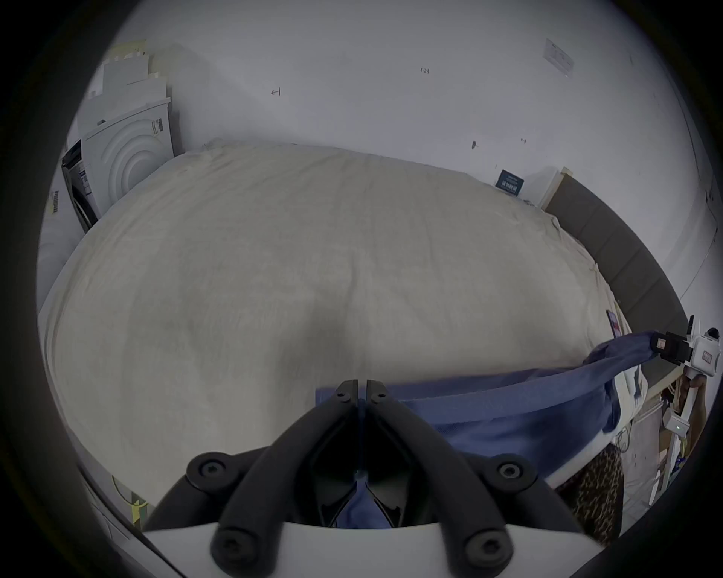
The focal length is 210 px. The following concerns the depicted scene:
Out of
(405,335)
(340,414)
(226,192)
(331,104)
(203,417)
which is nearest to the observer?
(340,414)

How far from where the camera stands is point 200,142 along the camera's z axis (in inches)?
30.25

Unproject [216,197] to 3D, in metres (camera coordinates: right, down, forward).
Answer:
(-0.347, -0.219, 0.400)

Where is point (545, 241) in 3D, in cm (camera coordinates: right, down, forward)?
(67.7, -17.8, 58.5)

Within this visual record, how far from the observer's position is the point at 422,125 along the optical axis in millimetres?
770

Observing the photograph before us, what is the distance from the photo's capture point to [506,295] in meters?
0.357

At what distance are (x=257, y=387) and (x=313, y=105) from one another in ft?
3.530

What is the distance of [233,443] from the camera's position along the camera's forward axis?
0.150 m

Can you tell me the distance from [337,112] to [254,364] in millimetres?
1031

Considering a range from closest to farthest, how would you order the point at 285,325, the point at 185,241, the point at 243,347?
the point at 243,347 < the point at 285,325 < the point at 185,241

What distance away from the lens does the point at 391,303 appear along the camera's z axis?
0.294m

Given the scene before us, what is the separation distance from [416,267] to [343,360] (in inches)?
7.92

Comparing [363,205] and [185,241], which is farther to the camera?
[363,205]

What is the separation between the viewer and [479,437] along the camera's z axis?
0.587 ft

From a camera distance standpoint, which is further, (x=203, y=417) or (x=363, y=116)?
(x=363, y=116)

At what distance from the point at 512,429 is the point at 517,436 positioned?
15 mm

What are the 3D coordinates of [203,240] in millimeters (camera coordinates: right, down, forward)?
(-283, -88, 308)

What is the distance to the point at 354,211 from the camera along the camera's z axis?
0.429 meters

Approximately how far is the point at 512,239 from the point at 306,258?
57.2cm

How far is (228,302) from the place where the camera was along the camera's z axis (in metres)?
0.248

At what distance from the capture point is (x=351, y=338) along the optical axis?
0.822 ft

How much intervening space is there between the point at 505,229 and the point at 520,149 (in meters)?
0.719
